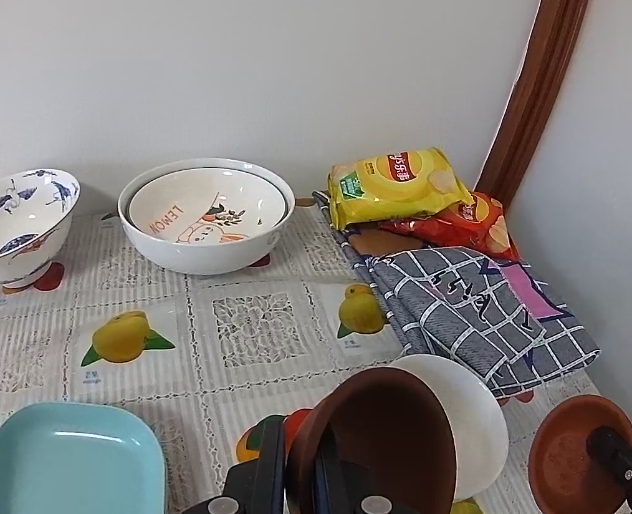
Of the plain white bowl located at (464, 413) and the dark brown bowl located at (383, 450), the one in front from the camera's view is the dark brown bowl.
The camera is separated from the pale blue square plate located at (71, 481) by 8 in.
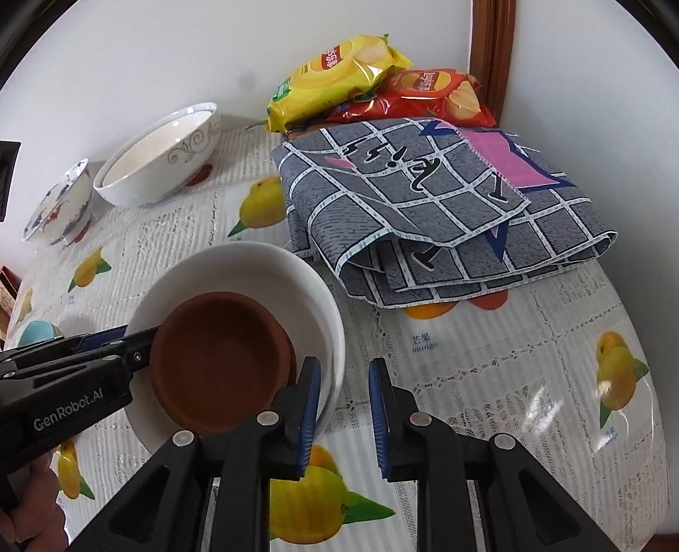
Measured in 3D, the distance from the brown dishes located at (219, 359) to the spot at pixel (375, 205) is 5 in.
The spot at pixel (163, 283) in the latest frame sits 5 in from the camera.
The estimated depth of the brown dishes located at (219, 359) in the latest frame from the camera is 5 in.
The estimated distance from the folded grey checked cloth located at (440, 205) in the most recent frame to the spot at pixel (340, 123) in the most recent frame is 8 in.
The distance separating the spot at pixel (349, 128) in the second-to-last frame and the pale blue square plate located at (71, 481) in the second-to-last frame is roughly 21 in.
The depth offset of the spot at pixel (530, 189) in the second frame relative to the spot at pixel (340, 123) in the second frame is -5 in.
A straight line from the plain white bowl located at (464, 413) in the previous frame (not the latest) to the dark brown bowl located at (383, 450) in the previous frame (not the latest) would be 8 in long.
